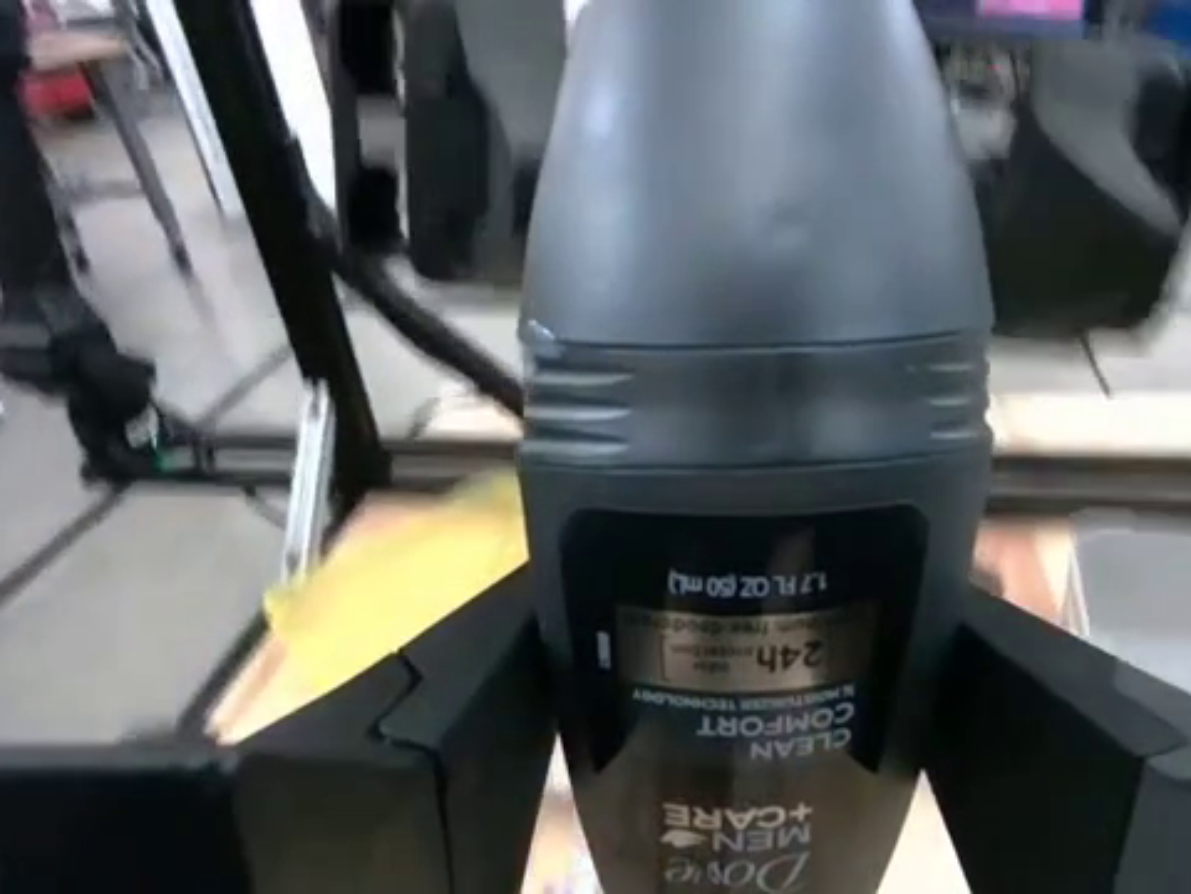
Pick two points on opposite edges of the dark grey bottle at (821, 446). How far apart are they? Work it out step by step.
True size ≈ 4.4 cm
Opposite edges: (522, 446), (988, 446)
Size in pixels = 988 - 522 = 466 px
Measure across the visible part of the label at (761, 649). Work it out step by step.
True size ≈ 2.3 cm
Opposite edges: (621, 651), (869, 648)
Size in pixels = √((869 - 621)² + (651 - 648)²) = 248 px
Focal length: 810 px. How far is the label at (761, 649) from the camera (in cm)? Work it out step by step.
Depth = focal length · true size / size in pixels = 810 · 2.3 / 248 = 7.5 cm
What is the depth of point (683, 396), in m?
0.07
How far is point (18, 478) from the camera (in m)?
2.38
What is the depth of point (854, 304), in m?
0.07
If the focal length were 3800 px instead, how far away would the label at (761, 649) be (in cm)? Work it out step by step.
Depth = focal length · true size / size in pixels = 3800 · 2.3 / 248 = 35.2 cm
